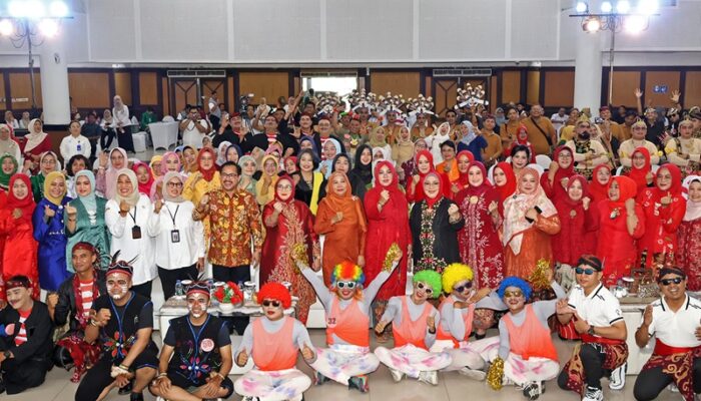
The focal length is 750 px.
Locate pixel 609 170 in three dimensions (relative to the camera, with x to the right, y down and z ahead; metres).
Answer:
(2.49, -0.28, 7.19)

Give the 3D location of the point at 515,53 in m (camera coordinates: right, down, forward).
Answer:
(4.12, -3.67, 18.67)

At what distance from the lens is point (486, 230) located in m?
6.58

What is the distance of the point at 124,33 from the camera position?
1858 cm

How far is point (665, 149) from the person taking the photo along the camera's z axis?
372 inches

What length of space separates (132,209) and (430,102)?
31.1ft

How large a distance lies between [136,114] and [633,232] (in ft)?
56.8

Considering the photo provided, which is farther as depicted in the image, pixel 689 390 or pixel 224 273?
pixel 224 273

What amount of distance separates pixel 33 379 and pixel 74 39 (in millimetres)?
13834

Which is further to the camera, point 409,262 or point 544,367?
point 409,262

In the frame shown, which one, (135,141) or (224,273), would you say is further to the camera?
(135,141)

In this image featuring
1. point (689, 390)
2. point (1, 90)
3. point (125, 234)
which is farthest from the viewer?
point (1, 90)

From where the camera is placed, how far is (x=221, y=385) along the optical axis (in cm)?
527

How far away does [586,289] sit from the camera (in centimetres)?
553

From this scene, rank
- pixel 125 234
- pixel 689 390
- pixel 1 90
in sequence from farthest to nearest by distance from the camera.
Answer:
pixel 1 90
pixel 125 234
pixel 689 390

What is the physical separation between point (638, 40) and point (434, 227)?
13.7 meters

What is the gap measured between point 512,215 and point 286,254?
2.01 m

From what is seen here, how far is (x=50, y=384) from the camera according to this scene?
5848mm

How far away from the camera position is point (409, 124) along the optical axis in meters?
15.7

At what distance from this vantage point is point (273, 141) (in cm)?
951

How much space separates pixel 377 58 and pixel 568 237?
1276 cm

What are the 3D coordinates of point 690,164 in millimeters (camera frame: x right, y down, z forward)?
(4130, -432, 9078)

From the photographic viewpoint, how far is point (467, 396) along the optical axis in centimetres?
555
